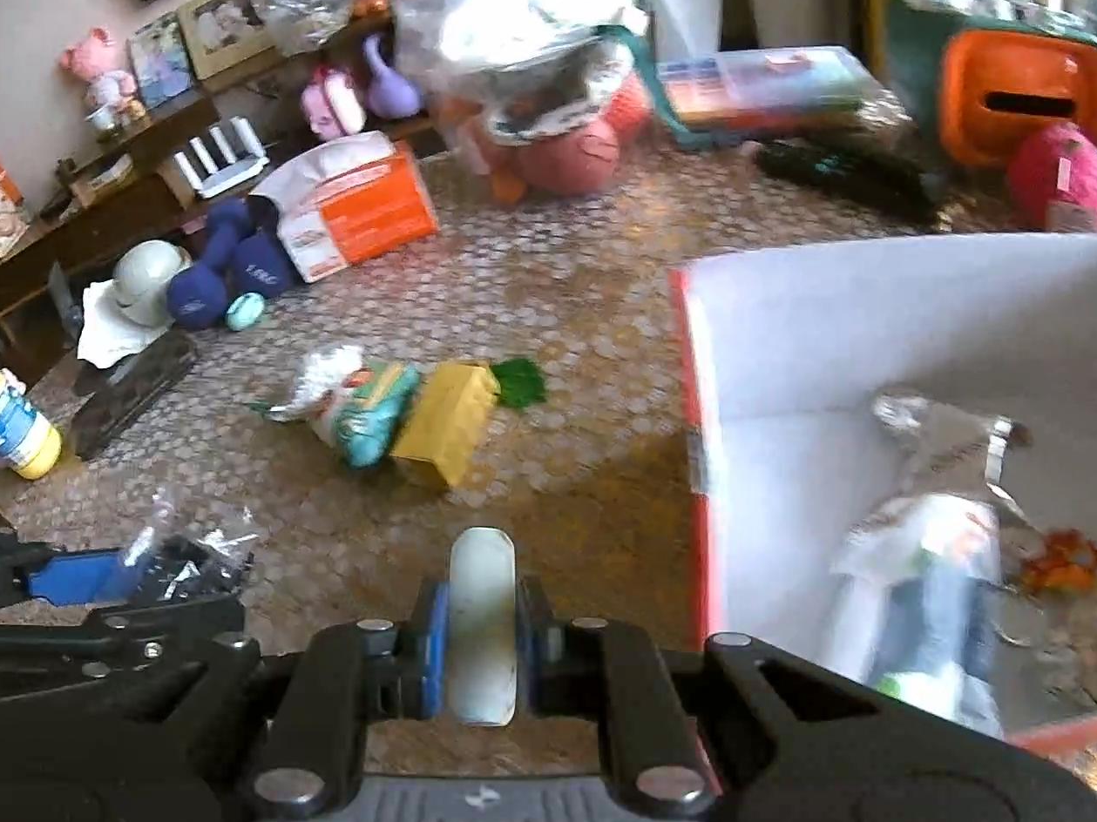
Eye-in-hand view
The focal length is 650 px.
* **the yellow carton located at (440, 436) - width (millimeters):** 42
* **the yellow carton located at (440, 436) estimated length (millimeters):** 78
